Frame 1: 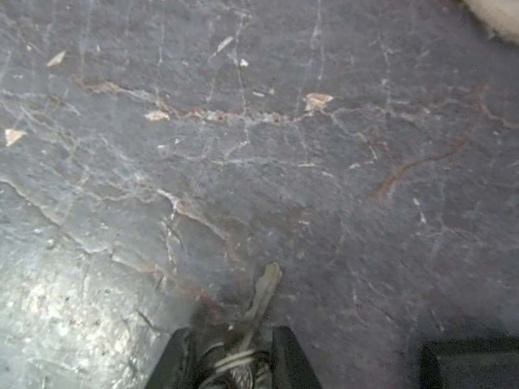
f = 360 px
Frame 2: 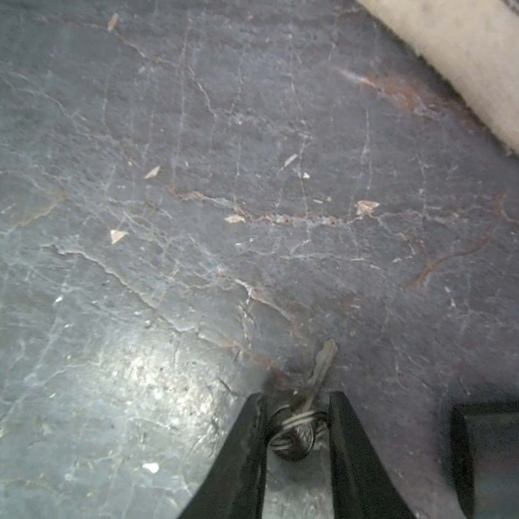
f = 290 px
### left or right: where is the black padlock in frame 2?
right

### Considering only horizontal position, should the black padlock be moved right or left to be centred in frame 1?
left

